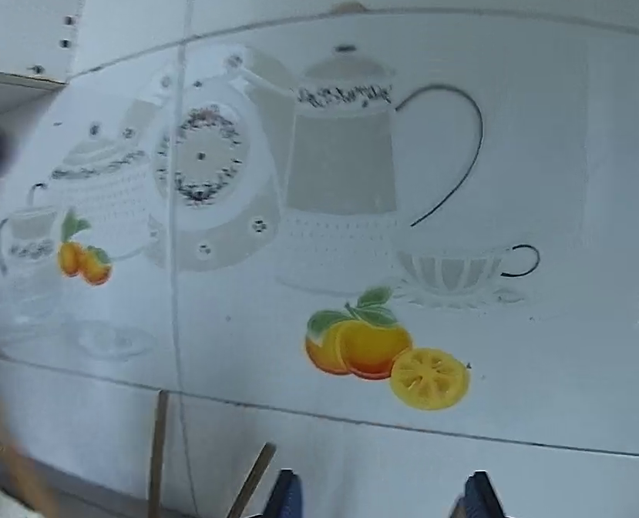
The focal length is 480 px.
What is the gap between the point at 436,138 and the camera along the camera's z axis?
0.250 m

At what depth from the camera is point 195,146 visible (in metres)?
0.302

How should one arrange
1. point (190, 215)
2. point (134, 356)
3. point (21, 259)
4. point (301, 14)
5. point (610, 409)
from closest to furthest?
point (610, 409), point (301, 14), point (190, 215), point (134, 356), point (21, 259)

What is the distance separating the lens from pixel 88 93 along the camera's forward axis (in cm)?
33.4

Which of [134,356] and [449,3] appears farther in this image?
[134,356]

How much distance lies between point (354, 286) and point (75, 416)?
285 mm

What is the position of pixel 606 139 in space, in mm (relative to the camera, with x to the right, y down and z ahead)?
(148, -72, 217)

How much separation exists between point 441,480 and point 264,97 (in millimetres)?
261

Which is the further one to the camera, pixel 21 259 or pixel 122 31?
pixel 21 259

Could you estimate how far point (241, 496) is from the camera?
30.1 centimetres

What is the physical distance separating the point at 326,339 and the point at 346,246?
56 mm

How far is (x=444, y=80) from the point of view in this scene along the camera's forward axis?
0.246 meters

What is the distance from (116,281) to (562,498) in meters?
0.343

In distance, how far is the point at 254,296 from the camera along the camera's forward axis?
0.294 meters

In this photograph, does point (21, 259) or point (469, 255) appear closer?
point (469, 255)

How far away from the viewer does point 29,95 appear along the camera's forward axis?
1.126 ft

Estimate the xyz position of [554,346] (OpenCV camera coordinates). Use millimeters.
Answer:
(128, 44, 234)

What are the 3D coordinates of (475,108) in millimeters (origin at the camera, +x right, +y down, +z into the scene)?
(81, -86, 241)

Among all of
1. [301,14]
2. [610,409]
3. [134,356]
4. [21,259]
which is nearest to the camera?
[610,409]

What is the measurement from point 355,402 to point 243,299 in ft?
0.311

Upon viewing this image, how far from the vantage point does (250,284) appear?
0.295 metres

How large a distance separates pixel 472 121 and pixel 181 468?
1.030 ft

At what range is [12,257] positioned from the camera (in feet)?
1.254
